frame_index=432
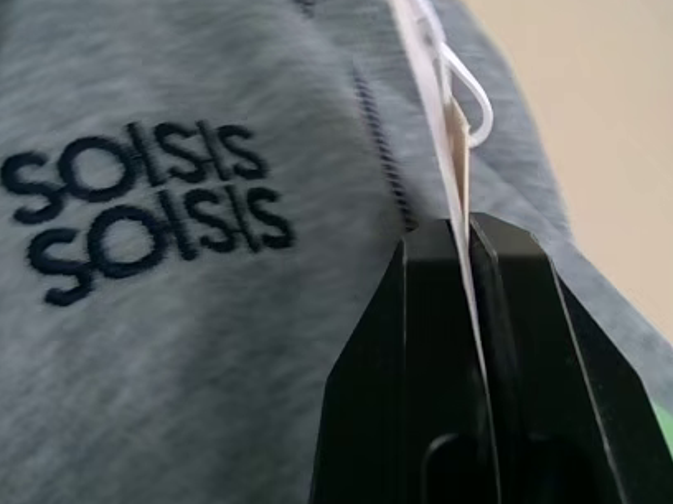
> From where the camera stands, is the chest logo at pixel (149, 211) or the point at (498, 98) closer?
The chest logo at pixel (149, 211)
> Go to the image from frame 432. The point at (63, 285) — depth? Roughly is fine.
4 in
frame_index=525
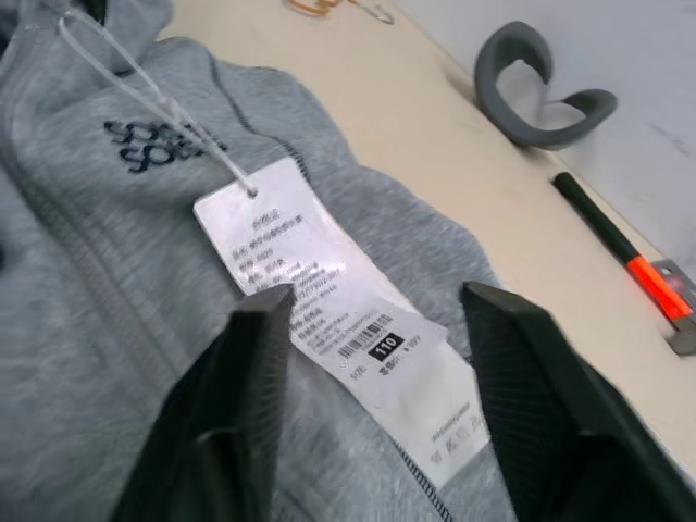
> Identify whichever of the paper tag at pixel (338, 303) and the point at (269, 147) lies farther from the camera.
The point at (269, 147)
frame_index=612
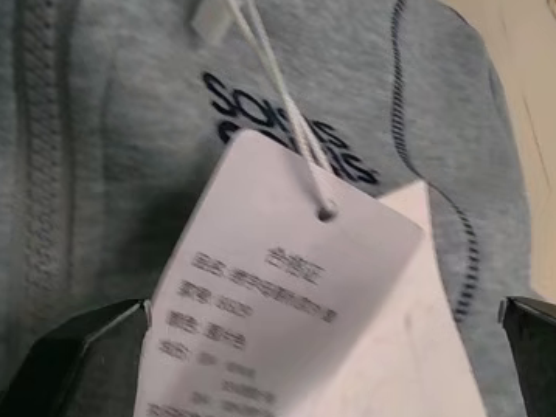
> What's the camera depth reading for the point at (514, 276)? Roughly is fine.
8 in
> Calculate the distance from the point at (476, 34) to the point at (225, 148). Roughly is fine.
7 in
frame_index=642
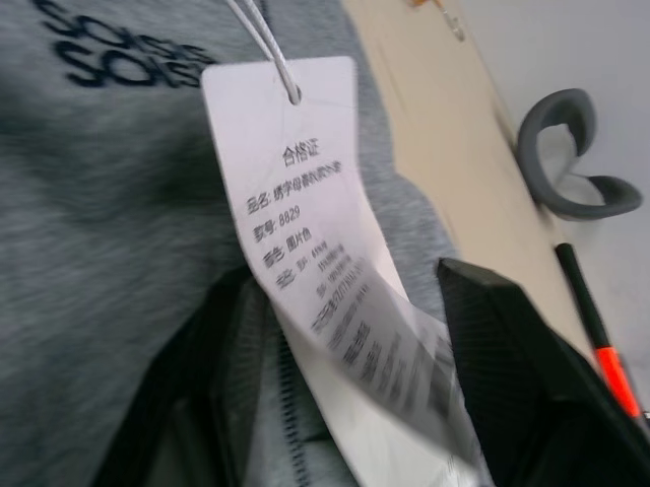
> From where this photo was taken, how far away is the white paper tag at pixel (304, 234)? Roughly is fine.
4 in
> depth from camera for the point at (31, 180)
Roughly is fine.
3 in
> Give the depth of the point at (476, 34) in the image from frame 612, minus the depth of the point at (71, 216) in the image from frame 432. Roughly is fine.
6 in
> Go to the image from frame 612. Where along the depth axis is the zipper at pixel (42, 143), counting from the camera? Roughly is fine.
4 in
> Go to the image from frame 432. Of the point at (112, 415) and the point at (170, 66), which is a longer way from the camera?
The point at (170, 66)
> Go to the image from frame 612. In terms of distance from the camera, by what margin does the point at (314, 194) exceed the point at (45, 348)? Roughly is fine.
2 in
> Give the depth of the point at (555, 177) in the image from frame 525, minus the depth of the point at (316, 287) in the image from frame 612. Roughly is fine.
14 in
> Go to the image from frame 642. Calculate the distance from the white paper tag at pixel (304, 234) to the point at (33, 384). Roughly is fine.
2 in
